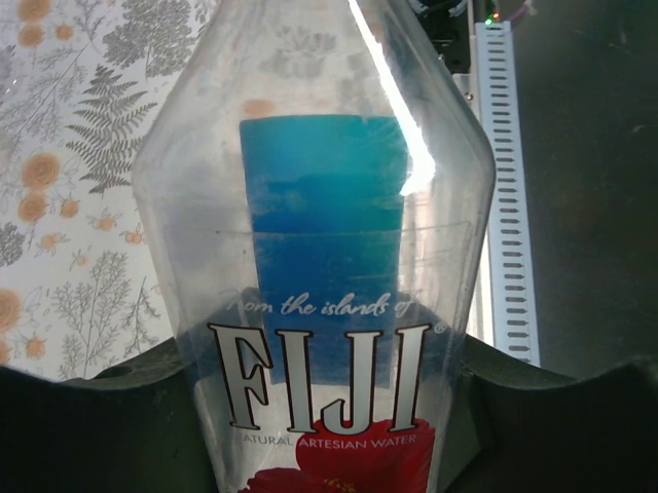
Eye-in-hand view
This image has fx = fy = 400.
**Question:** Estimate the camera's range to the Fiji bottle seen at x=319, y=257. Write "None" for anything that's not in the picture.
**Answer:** 55 millimeters

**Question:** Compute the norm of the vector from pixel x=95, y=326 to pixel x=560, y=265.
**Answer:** 450 millimeters

